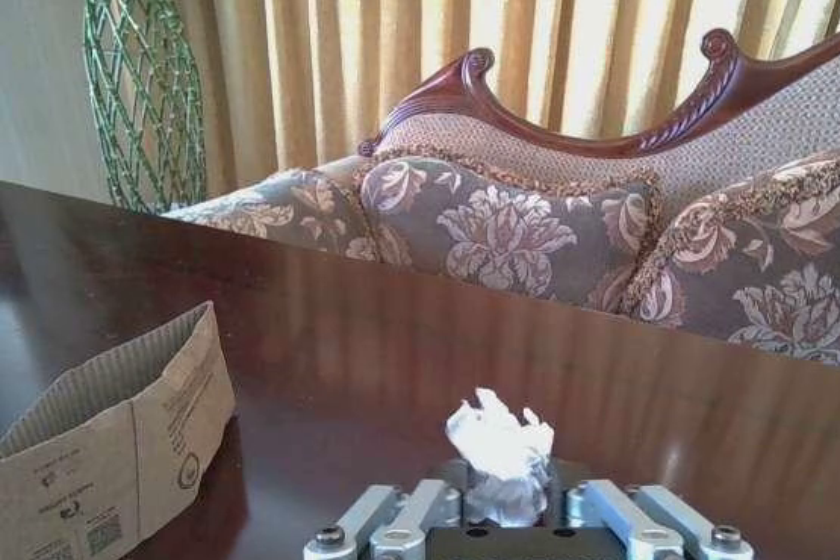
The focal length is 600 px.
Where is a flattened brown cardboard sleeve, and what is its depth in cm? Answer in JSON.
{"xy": [114, 438], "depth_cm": 17.6}
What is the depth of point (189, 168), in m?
1.954
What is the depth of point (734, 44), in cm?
127.6
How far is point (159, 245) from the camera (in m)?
0.433
